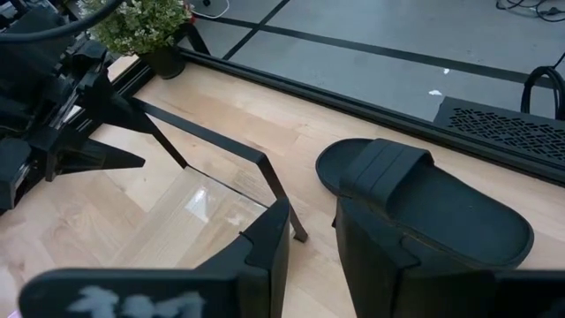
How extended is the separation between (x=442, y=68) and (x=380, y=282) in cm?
179.0

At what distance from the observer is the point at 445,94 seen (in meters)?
1.448

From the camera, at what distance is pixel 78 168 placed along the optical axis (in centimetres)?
26.7

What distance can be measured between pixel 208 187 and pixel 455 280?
14.63 inches

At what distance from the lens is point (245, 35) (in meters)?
2.290

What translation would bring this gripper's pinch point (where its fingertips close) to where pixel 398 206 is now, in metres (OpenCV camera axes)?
(0.116, 0.031, 0.204)

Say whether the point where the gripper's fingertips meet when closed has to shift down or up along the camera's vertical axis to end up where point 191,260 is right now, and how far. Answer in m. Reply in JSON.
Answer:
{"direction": "down", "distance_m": 0.100}

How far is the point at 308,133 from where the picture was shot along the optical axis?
0.454m

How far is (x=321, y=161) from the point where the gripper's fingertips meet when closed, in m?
0.285

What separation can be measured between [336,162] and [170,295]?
357mm

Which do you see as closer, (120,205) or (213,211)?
(213,211)

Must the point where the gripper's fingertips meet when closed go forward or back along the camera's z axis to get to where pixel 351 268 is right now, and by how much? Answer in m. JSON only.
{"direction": "back", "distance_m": 0.023}

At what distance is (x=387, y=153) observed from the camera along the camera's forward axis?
33.6 centimetres

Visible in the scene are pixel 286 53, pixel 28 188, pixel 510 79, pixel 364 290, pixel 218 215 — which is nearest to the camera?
pixel 364 290

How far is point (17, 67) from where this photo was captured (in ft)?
0.704

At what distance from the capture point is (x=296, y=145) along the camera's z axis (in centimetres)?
44.9

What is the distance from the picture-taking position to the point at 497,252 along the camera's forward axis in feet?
0.891

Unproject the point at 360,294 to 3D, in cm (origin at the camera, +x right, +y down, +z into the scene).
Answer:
(2.2, 3.8, 8.0)

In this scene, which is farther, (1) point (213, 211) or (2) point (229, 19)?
(2) point (229, 19)

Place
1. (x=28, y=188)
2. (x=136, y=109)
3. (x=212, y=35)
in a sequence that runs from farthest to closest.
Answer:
(x=212, y=35)
(x=28, y=188)
(x=136, y=109)

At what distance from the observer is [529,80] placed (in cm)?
117.8

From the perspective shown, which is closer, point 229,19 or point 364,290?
point 364,290

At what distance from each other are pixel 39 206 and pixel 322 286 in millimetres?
540

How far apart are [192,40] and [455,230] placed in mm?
691

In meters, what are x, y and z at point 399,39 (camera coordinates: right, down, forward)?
(0.726, -0.764, 1.783)

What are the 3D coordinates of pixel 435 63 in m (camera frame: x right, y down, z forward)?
(0.849, -0.547, 1.586)

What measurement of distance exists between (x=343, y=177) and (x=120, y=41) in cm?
45.9
